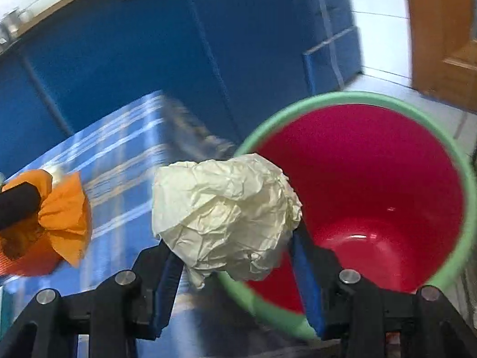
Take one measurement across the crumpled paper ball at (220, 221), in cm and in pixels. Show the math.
Real size ≈ 5.6 cm
Endpoints: (152, 229), (302, 212)
Size in the image = sqrt((302 - 152)^2 + (229 - 212)^2) = 151 px
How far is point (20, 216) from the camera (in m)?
0.113
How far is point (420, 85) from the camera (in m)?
1.005
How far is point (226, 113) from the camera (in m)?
0.928
